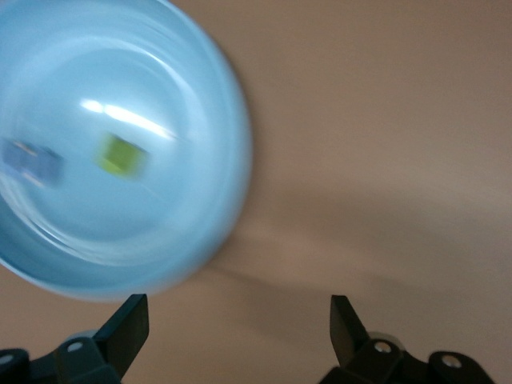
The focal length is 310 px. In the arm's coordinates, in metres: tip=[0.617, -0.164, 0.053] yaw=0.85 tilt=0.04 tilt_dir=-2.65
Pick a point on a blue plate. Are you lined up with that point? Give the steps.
Blue plate: at (183, 95)
Where the gripper would land: (247, 276)
Gap right in the picture ~ -0.038 m
Gap up in the picture ~ 0.125 m
Picture right, in the arm's axes = (cos(yaw), sin(yaw)) = (cos(0.85), sin(0.85)) = (0.660, 0.751)
Picture up, in the arm's axes = (-sin(yaw), cos(yaw)) = (-0.751, 0.660)
Move = gap right * picture right + gap up * picture up = -0.038 * (0.660, 0.751) + 0.125 * (-0.751, 0.660) = (-0.119, 0.054) m
Target = tip + move = (0.617, -0.164) + (-0.119, 0.054) = (0.498, -0.110) m
Length of the move = sqrt((-0.119)**2 + 0.054**2) = 0.131 m
Lined up (within 0.02 m)? 0.131 >= 0.02, so no
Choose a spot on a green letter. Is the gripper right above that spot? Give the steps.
Green letter: at (121, 154)
Where the gripper would land: (247, 276)
Gap right in the picture ~ -0.083 m
Gap up in the picture ~ 0.088 m
Picture right, in the arm's axes = (cos(yaw), sin(yaw)) = (cos(0.85), sin(0.85)) = (0.660, 0.751)
Picture up, in the arm's axes = (-sin(yaw), cos(yaw)) = (-0.751, 0.660)
Move = gap right * picture right + gap up * picture up = -0.083 * (0.660, 0.751) + 0.088 * (-0.751, 0.660) = (-0.121, -0.004) m
Target = tip + move = (0.617, -0.164) + (-0.121, -0.004) = (0.496, -0.168) m
Length of the move = sqrt((-0.121)**2 + (-0.004)**2) = 0.121 m
Lined up (within 0.02 m)? 0.121 >= 0.02, so no
